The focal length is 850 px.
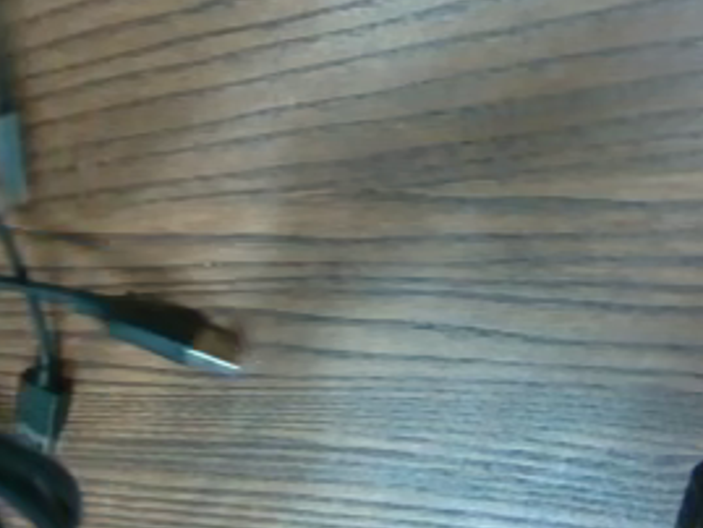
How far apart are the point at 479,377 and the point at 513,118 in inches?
2.72

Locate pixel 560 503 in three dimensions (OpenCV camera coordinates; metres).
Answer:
(0.055, 0.063, 0.238)

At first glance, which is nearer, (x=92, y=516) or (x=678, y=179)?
(x=678, y=179)

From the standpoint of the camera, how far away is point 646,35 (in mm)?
199

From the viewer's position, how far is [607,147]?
20.9 cm

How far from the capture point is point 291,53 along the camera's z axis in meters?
0.22

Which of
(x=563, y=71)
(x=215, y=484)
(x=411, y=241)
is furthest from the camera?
(x=215, y=484)

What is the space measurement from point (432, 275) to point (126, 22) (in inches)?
4.25

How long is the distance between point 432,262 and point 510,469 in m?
0.06

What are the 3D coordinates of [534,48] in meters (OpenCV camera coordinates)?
(0.044, -0.052, 0.205)

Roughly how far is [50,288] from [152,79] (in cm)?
7.4

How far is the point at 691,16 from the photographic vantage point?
7.73 inches

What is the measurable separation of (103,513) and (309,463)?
0.07 metres

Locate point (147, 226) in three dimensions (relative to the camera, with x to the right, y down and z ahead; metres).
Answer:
(-0.059, -0.011, 0.241)

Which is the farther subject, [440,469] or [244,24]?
[440,469]

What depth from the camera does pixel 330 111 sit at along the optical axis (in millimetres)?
220

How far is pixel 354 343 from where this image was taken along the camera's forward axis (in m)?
0.24

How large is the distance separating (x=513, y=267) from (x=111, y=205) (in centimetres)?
11.4

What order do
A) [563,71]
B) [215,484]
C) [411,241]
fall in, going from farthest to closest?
[215,484] → [411,241] → [563,71]

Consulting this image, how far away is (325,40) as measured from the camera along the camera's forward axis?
21.5cm

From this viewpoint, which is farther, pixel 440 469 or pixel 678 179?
pixel 440 469

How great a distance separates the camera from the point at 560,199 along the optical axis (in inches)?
8.43

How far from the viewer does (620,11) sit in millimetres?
199
